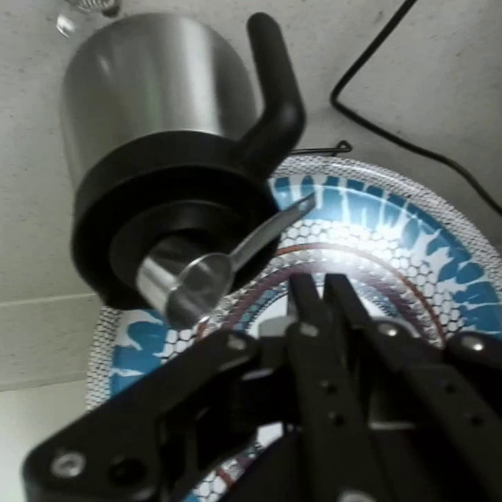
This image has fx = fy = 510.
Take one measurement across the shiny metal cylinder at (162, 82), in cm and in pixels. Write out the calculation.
Physical span ≈ 13.6 cm
Edge pixels: (61, 110), (242, 62)
Apparent span = √((242 − 61)² + (110 − 62)²) = 187 px
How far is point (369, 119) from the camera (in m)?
0.492
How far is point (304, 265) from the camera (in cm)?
48.3
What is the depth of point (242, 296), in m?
0.474
